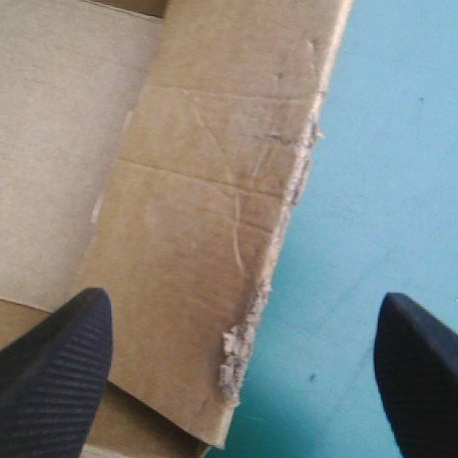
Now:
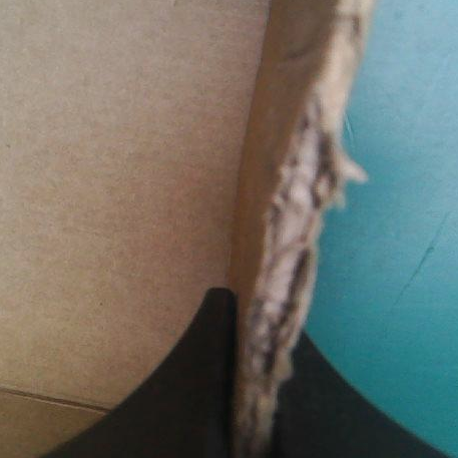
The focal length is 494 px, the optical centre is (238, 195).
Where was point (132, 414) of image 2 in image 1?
on the gripper
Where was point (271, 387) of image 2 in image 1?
on the gripper
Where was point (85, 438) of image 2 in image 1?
on the gripper
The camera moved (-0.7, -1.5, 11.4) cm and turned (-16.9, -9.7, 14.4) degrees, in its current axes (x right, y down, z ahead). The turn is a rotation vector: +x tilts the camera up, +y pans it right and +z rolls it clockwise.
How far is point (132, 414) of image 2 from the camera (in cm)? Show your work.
Match in image 1: it moves with the camera, so can't triangulate
Estimated depth ≈ 6.9 cm
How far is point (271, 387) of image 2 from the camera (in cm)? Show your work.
Match in image 1: it moves with the camera, so can't triangulate
Estimated depth ≈ 7.9 cm
